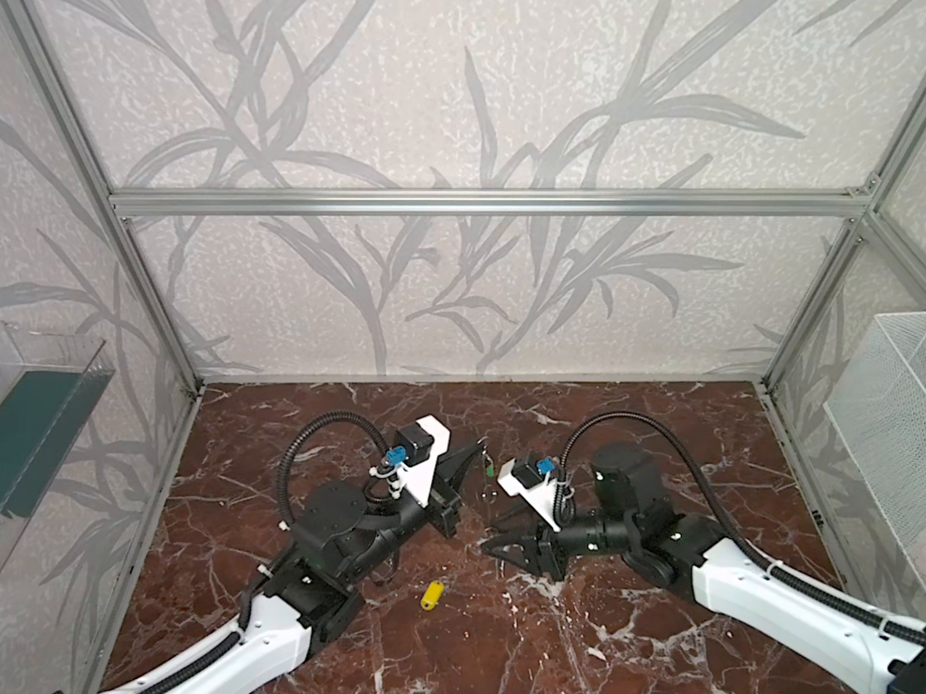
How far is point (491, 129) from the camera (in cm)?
90.2
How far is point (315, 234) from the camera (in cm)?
102.9
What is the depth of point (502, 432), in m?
1.155
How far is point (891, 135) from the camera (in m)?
0.906
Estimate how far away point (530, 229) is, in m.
1.037
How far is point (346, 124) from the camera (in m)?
0.893
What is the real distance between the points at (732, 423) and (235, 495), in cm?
93.3
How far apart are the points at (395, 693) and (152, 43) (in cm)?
93.3
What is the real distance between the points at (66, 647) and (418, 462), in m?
0.677
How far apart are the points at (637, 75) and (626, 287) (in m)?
0.364
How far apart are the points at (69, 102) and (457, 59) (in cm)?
53.5
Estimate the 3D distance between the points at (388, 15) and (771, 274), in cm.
77.4
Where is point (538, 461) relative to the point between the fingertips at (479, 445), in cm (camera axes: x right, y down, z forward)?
6.5, 1.7, -2.1
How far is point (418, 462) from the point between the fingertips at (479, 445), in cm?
12.7
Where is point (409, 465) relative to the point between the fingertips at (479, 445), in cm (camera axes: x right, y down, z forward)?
-7.2, 1.7, -11.0
